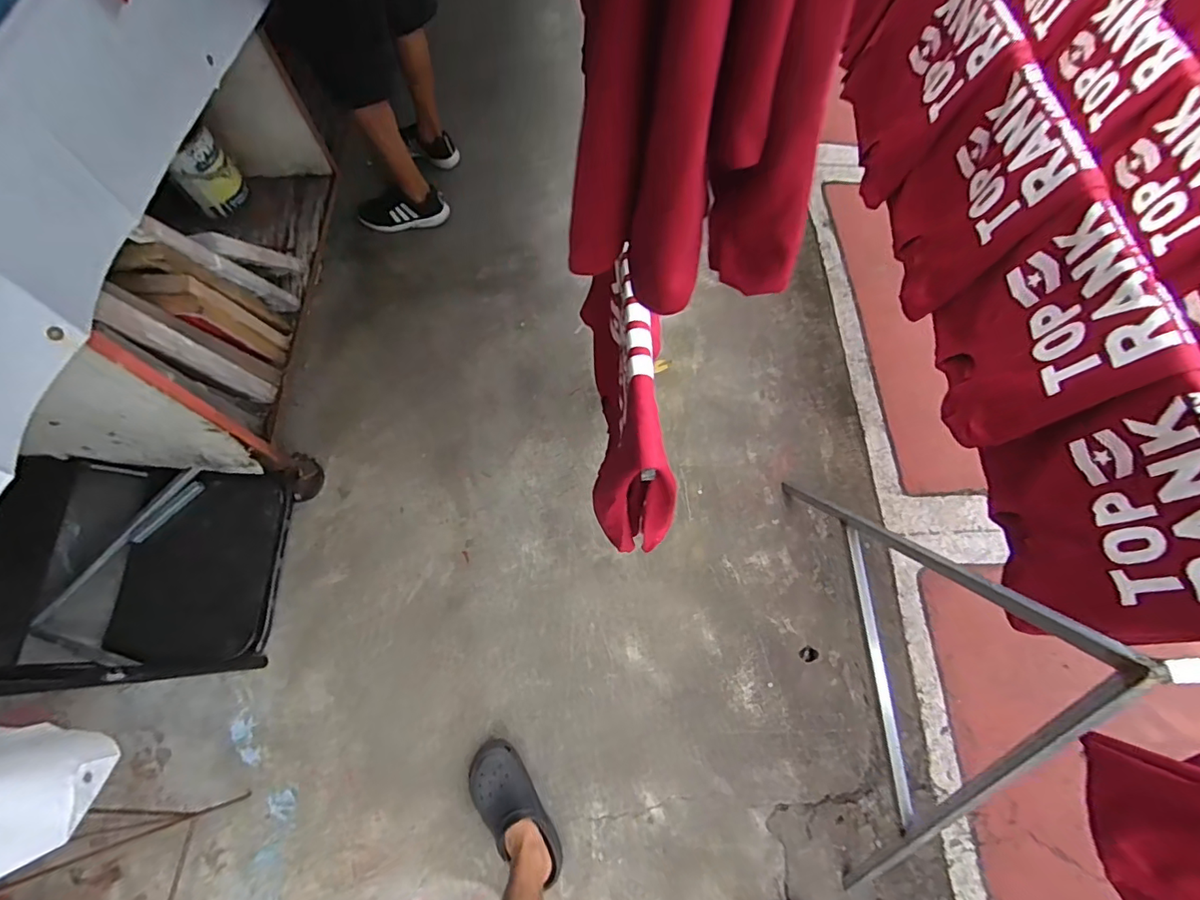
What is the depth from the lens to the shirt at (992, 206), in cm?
83.9
